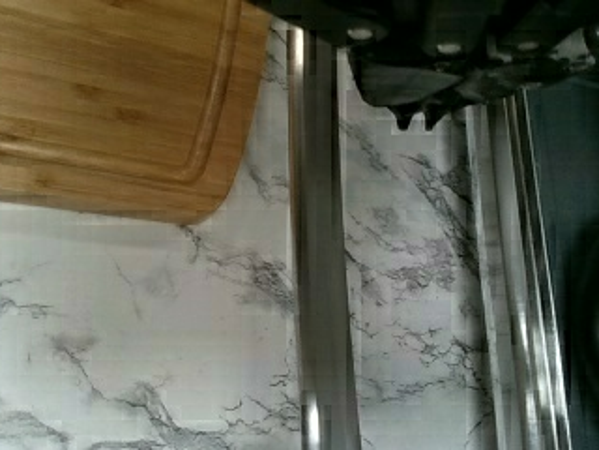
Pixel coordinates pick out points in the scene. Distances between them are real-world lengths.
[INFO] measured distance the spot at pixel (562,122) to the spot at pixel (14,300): 31.5 cm
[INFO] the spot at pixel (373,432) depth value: 30.2 cm
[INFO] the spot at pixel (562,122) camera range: 35.0 cm
